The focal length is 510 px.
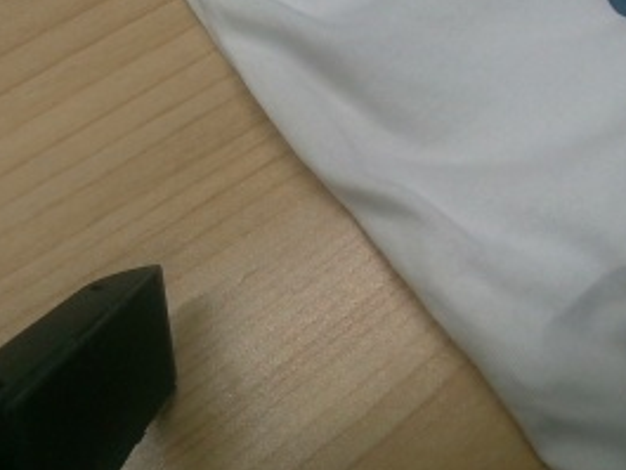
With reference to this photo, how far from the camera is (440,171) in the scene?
11.0 centimetres

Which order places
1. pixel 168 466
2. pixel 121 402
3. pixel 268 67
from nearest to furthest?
pixel 121 402 → pixel 168 466 → pixel 268 67

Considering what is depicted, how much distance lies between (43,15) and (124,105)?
3.6cm

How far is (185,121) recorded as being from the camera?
0.397 ft

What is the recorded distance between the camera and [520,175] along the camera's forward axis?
4.23 inches

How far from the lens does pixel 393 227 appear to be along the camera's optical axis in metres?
0.106

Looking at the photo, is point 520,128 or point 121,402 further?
point 520,128

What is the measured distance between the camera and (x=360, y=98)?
11.9 centimetres

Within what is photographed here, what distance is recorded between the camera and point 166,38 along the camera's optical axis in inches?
5.13

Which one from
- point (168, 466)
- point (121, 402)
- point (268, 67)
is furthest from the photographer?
point (268, 67)

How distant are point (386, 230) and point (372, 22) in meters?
0.055

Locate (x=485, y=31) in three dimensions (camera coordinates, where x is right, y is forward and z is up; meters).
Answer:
(0.042, 0.122, 0.049)

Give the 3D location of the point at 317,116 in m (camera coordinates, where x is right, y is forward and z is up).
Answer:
(0.001, 0.118, 0.027)

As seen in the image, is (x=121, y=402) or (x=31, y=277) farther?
(x=31, y=277)

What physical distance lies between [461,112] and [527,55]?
0.023 metres

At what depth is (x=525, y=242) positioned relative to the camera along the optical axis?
10.2 cm

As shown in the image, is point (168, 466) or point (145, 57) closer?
point (168, 466)

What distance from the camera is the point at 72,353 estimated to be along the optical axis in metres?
0.065

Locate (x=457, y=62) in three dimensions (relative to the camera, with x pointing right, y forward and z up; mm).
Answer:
(34, 120, 41)

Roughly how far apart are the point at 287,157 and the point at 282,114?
0.036 feet

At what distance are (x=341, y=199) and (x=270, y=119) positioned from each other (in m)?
0.026

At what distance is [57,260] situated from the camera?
111 millimetres

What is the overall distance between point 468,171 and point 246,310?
5.5 centimetres
